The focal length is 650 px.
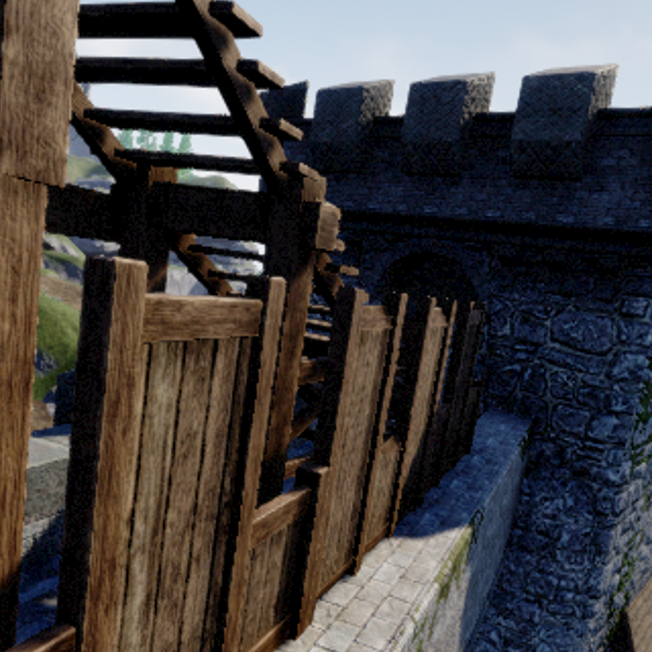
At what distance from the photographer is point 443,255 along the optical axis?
15.9 m

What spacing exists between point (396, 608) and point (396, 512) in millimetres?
1367

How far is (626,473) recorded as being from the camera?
41.9 ft

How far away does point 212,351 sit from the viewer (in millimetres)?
2641

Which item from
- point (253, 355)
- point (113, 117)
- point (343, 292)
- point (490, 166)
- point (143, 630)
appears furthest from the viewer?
point (490, 166)

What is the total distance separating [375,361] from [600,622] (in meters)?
12.4

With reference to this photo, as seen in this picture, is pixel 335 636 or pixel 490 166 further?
pixel 490 166

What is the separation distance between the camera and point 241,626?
3310mm

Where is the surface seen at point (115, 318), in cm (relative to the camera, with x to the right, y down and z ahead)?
(-65, -1, 200)

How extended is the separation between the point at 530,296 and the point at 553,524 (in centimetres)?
468

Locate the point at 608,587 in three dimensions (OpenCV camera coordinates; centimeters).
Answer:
(608, 567, 1363)

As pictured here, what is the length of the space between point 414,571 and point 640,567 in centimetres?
1433

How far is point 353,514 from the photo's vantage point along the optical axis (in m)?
4.78

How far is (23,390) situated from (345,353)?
1.86 meters

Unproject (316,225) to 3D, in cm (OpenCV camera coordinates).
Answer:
(-7, -68, 466)

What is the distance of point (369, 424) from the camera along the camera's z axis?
4748mm

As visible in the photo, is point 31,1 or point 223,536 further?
point 223,536

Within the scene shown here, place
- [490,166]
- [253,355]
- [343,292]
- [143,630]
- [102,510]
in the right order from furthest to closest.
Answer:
[490,166]
[343,292]
[253,355]
[143,630]
[102,510]

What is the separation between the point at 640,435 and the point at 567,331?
99.6 inches

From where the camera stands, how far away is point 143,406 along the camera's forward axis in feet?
7.49

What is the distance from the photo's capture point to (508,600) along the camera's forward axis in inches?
516

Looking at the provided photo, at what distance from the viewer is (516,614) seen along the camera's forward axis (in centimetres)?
1292

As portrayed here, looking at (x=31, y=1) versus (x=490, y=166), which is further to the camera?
(x=490, y=166)
